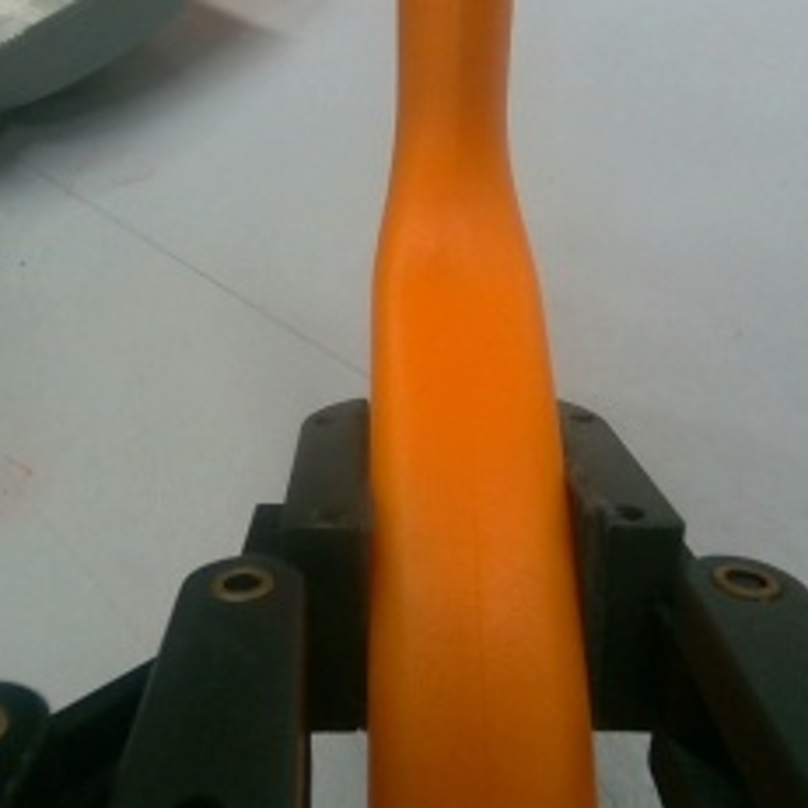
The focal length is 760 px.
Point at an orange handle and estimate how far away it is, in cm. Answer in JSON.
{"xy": [480, 722], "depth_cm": 7.2}
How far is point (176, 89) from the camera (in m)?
0.342
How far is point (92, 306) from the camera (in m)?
0.273
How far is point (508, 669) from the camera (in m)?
0.074
